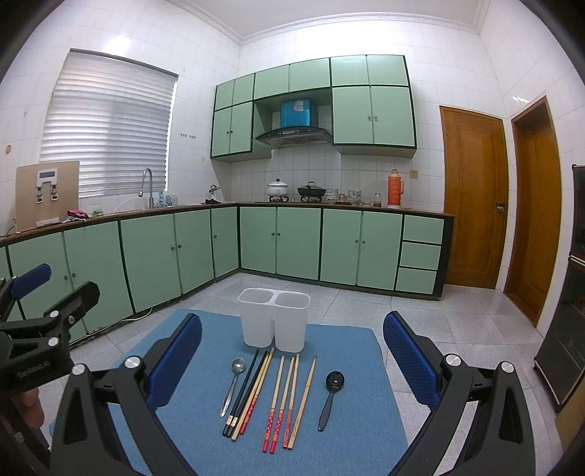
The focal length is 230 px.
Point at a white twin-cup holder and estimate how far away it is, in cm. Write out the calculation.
Position in the image: (271, 314)
Edges: (240, 314), (306, 323)
Span in the image = sqrt((306 - 240)^2 + (323 - 314)^2) = 67 px
True span ≈ 14.1 cm
Distance = focal length * true span / span in the image = 230 * 14.1 / 67 = 48.4 cm
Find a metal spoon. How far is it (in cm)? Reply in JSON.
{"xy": [238, 365], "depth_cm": 40.6}
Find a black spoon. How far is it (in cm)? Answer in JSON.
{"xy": [333, 380], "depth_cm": 36.2}
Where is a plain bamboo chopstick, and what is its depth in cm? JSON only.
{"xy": [297, 422], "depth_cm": 27.7}
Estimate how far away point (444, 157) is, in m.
1.870
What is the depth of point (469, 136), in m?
1.663
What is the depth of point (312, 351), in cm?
47.1
